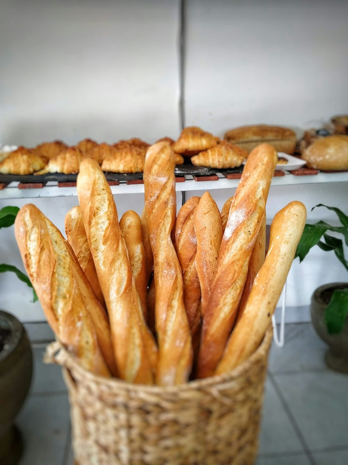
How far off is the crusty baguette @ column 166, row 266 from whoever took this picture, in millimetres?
783
